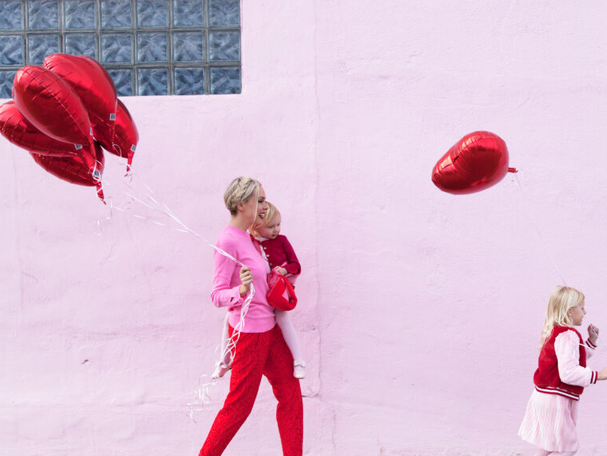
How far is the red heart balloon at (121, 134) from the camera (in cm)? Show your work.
Opposite edges: (118, 98), (127, 170)
Real size ≈ 37.4 cm
Apparent size = √((127 - 118)² + (170 - 98)²) = 73 px
Focal length ≈ 700 px
Distance = focal length × real size / apparent size = 700 × 37.4 / 73 = 358.6 cm
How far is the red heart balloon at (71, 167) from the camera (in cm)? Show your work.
Opposite edges: (34, 161), (103, 150)
Real size ≈ 35.0 cm
Apparent size = √((103 - 34)² + (161 - 150)²) = 70 px
Distance = focal length × real size / apparent size = 700 × 35.0 / 70 = 350.0 cm
